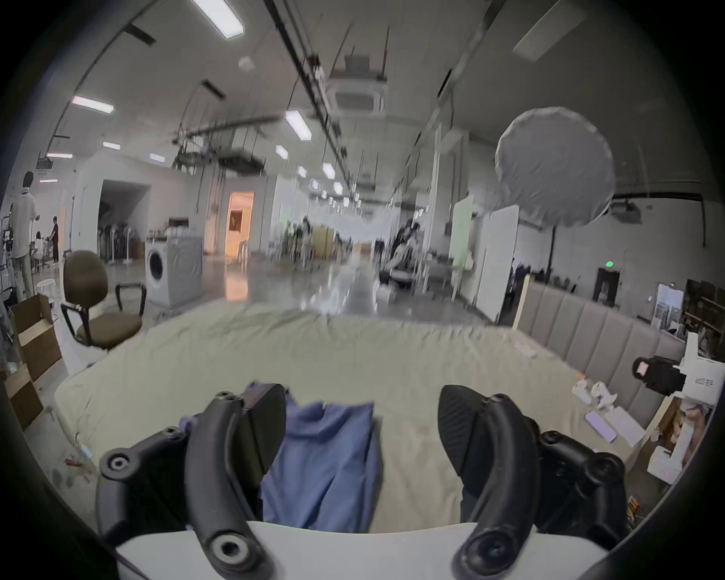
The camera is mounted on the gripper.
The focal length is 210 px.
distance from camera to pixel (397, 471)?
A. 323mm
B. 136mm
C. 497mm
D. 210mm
A.
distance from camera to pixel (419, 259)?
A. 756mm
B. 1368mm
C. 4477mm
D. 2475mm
C.
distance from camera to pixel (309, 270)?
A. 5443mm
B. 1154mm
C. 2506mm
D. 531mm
A.
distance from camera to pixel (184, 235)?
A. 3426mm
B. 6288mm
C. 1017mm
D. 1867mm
D.
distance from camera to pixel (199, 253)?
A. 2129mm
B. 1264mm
A.
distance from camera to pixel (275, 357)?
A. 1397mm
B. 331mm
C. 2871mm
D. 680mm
D.
